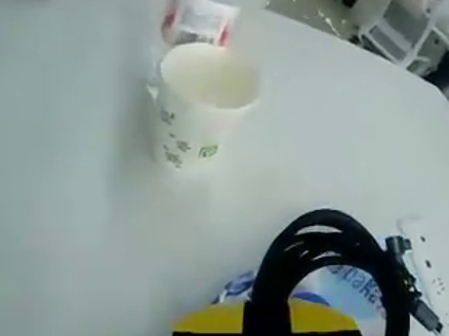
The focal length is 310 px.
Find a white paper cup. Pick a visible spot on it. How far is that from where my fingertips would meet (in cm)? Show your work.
Where the fingertips would meet: at (292, 294), depth: about 12.8 cm
White paper cup: at (209, 89), depth: about 18.4 cm
Ahead = object depth - fingertip depth = 18.4 - 12.8 = 5.6 cm
Right of the fingertips: about -4.7 cm
Down from the fingertips: about -10.6 cm
Total distance = sqrt(ahead^2 + right^2 + down^2) = sqrt(5.6^2 + (-4.7)^2 + (-10.6)^2) = 12.9 cm
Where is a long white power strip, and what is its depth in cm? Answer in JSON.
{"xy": [427, 270], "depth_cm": 30.1}
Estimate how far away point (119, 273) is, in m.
0.166
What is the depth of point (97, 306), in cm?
14.8
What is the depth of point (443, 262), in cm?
32.4
